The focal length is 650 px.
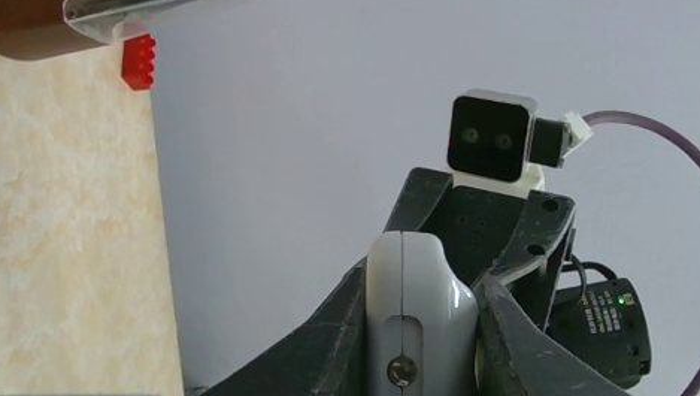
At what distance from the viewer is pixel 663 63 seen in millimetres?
809

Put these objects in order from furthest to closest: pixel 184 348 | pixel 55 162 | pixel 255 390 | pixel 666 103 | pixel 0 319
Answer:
pixel 184 348 > pixel 666 103 > pixel 55 162 > pixel 0 319 > pixel 255 390

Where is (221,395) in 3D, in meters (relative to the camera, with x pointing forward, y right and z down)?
(0.080, -0.015, 0.024)

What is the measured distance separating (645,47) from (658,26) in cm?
3.2

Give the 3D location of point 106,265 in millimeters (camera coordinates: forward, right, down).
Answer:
(658, -235, 66)

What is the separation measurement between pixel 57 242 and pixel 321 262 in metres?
0.36

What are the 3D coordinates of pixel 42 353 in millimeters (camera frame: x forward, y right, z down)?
(535, -241, 123)

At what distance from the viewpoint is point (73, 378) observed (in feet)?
1.90

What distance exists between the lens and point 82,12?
0.48 m

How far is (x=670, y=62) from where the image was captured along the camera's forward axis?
0.81 m

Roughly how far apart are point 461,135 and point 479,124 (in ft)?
0.04

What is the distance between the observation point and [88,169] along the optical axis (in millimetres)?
638

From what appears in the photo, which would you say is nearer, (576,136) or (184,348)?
(576,136)

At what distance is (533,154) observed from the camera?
0.33 metres

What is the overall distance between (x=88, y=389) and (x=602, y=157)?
0.65 m

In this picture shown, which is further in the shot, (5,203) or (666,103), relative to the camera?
(666,103)

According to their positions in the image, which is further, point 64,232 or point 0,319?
point 64,232

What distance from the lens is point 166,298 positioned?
2.630ft

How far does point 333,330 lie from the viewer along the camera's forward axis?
10.4cm

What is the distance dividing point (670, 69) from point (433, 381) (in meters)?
0.83

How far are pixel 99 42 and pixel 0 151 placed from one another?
11.0 cm

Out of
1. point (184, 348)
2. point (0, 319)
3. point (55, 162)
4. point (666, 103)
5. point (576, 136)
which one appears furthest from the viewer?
point (184, 348)

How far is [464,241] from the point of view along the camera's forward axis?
29.8cm
